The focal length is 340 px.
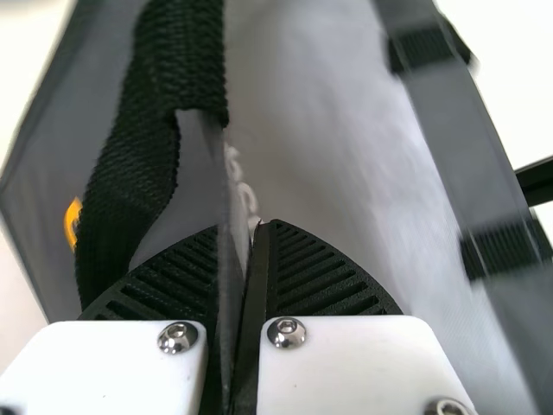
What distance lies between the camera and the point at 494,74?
35.6 cm

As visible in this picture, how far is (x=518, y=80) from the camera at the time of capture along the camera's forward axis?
1.144ft

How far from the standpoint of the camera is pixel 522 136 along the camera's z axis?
354mm

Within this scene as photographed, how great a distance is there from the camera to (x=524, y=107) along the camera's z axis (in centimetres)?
34.9

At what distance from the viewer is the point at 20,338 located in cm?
36.1

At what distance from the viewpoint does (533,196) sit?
352mm

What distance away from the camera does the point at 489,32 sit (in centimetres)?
35.1

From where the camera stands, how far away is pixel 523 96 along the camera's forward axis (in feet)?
1.144
